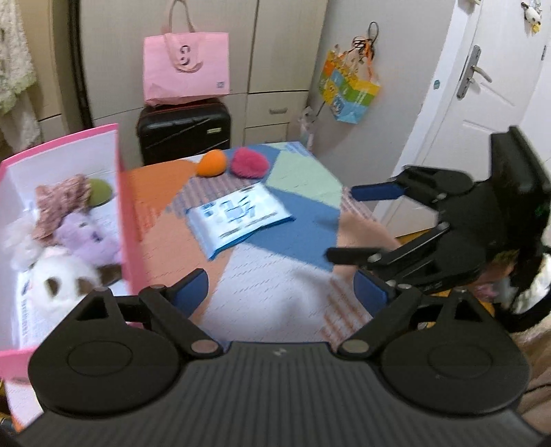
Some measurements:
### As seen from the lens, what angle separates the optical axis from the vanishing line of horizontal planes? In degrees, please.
47

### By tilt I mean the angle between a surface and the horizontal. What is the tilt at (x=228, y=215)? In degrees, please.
4

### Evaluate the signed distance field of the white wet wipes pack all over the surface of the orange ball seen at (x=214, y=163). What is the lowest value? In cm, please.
6.3

